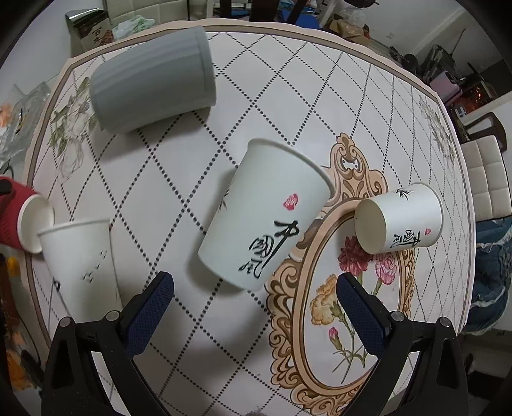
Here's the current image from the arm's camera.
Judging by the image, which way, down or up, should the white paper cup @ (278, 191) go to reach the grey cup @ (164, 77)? Up
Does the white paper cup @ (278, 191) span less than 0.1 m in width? Yes
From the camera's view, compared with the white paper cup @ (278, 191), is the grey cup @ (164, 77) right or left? Left
